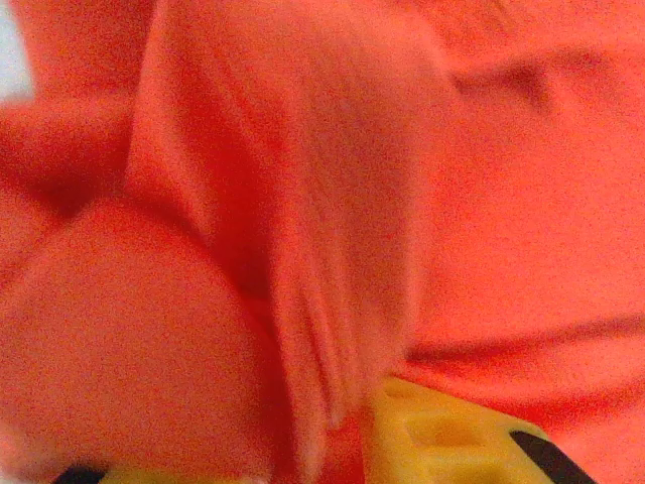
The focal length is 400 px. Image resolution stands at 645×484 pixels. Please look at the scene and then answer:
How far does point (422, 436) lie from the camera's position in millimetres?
71

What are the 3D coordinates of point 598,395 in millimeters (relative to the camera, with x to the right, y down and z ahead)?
(76, 41, 106)

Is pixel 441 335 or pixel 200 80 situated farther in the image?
pixel 441 335

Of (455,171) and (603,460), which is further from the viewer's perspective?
(603,460)

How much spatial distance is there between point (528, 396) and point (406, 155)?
0.228 ft

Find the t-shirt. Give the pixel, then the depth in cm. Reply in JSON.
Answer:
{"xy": [302, 202], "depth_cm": 7.5}

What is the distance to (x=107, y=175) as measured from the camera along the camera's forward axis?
0.243 ft

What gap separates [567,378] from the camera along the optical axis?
0.331ft

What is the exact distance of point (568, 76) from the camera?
8.5 cm

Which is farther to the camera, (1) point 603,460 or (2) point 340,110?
(1) point 603,460

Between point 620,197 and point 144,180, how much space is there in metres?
0.108

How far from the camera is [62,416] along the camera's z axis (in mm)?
69

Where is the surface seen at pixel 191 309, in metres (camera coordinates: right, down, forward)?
(-0.023, 0.012, 0.073)

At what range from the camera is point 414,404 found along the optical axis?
73mm

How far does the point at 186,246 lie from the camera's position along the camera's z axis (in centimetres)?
7.7

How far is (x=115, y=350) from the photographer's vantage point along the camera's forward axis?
71 mm

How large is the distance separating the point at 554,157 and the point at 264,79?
0.068 meters

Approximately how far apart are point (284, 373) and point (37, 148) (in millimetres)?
60
